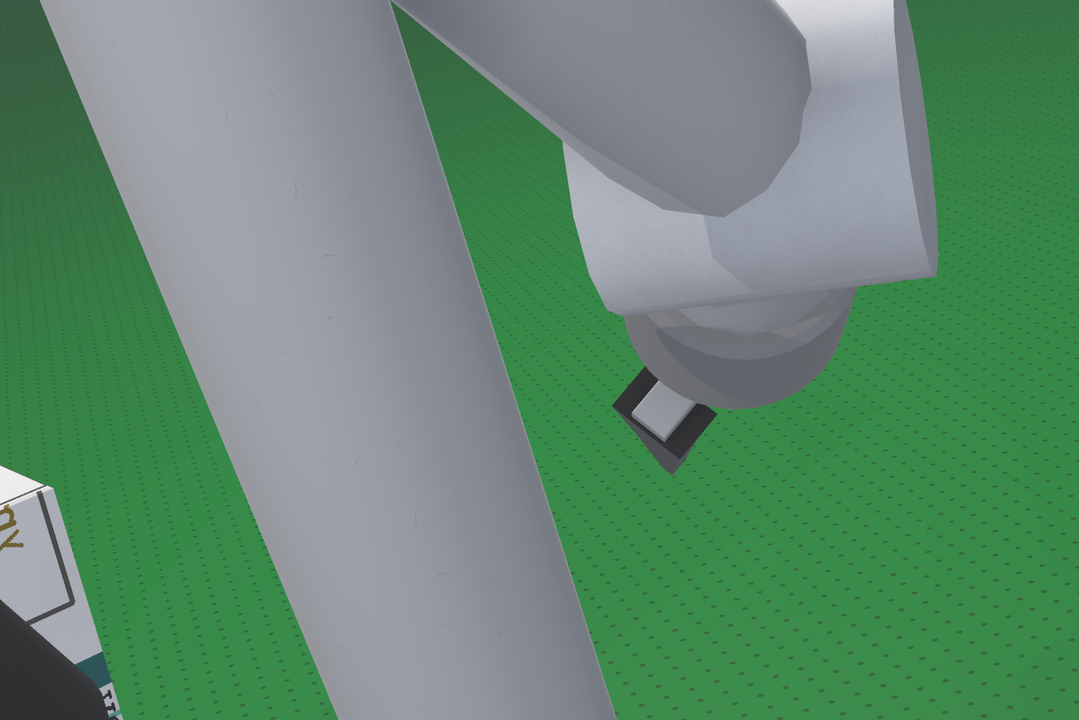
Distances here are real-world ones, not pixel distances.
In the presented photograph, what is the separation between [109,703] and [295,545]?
0.32 m

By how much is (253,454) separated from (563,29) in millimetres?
111

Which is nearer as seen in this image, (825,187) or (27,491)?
(825,187)

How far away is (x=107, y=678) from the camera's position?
2.315ft

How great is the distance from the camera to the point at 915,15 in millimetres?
2202

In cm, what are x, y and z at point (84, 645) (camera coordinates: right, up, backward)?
(-15.5, -9.7, -69.9)

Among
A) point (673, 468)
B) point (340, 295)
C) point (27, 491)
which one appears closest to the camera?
point (340, 295)

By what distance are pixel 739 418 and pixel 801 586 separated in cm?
23.3

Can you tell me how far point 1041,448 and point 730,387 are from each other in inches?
18.69

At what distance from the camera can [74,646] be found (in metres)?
0.70

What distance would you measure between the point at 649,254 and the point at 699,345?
87mm

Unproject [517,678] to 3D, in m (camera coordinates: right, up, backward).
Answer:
(-0.005, -0.067, -0.431)

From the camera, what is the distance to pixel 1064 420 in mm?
1088

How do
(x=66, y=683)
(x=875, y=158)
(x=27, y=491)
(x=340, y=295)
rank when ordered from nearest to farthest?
(x=340, y=295) < (x=66, y=683) < (x=875, y=158) < (x=27, y=491)

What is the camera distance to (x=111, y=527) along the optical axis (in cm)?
122.8

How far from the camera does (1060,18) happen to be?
2.04m

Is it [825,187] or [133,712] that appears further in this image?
[133,712]

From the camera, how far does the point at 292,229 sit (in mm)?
367

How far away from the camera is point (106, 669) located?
705mm

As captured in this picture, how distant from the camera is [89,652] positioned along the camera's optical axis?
70.0 cm

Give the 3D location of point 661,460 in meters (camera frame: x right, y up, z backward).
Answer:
(0.045, -0.037, -0.763)

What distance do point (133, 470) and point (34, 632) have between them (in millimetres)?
880

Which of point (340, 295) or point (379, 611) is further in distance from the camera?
point (379, 611)
